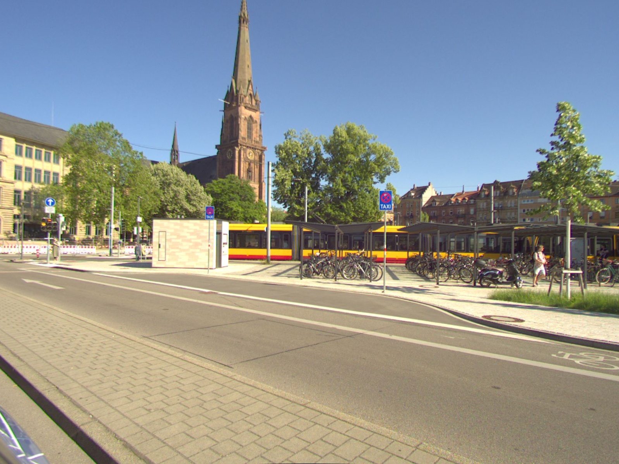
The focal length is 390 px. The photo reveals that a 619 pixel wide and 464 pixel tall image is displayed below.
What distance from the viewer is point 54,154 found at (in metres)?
63.0

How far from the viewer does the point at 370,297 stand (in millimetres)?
11444

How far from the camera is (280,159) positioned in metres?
64.0

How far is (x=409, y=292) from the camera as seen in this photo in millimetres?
12837

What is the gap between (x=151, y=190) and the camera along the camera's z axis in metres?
66.0

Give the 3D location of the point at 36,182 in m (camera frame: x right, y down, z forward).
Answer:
(-51.10, -9.08, 72.43)

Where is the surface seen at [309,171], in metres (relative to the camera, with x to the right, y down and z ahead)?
(-0.03, -10.67, 69.41)

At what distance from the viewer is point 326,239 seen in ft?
108

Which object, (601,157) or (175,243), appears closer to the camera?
(601,157)

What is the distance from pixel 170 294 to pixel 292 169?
172 ft

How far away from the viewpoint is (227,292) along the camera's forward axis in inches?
498

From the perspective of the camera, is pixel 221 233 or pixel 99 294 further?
pixel 221 233

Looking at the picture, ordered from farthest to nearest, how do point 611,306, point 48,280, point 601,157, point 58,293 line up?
point 48,280 > point 58,293 > point 601,157 > point 611,306

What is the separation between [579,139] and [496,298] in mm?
5150

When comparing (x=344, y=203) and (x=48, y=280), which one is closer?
(x=48, y=280)

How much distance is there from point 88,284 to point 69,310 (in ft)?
21.8

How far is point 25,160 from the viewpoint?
230 ft

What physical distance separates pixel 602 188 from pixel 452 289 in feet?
19.4

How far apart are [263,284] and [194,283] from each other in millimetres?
2796

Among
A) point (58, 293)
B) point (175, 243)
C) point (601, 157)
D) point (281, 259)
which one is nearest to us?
point (601, 157)

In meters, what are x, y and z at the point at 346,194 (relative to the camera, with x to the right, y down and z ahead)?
(6.11, -5.96, 63.04)

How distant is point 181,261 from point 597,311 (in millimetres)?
19283

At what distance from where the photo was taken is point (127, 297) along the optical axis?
10975 millimetres
